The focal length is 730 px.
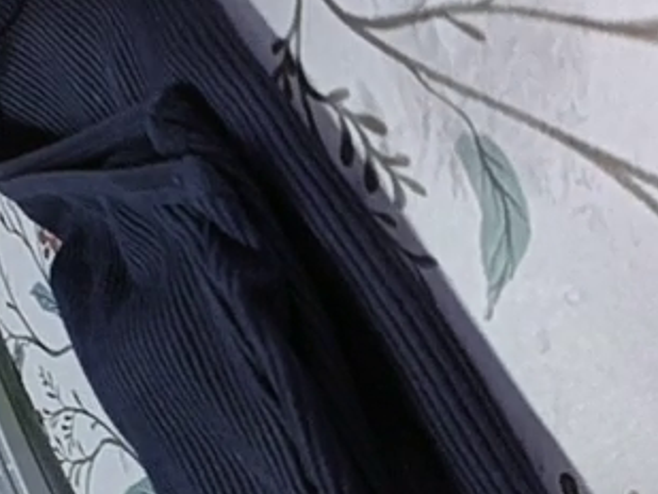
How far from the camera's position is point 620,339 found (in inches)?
3.52

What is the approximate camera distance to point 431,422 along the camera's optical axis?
0.103m

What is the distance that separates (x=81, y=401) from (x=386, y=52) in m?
0.151

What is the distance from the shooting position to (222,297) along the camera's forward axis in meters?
0.118

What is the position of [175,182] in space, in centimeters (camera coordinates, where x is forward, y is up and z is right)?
(12.8, 1.2, -2.7)

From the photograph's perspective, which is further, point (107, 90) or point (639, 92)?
point (107, 90)

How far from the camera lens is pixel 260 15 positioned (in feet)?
0.461

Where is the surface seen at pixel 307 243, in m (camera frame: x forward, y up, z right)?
(0.122, 0.001, -0.004)

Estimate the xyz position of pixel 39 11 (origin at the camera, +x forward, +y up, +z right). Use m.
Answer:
(0.180, 0.065, -0.077)

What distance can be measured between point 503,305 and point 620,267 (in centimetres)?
2.0

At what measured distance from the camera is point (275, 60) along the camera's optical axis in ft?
0.453

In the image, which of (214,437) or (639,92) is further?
(214,437)

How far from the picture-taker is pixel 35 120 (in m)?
0.192

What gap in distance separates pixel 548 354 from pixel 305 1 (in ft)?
0.255

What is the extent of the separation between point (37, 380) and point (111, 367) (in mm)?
108

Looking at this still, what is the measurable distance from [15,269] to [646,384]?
22.8cm

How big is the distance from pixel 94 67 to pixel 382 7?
0.281 ft

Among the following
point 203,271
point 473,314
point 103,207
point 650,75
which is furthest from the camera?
point 103,207

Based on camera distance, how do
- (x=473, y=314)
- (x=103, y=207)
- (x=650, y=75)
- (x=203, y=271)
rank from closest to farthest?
(x=650, y=75) → (x=473, y=314) → (x=203, y=271) → (x=103, y=207)

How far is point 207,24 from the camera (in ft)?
0.471

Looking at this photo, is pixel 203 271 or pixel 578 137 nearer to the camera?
pixel 578 137

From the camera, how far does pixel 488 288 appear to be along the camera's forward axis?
10.5 cm

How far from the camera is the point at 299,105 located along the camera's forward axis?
0.439ft
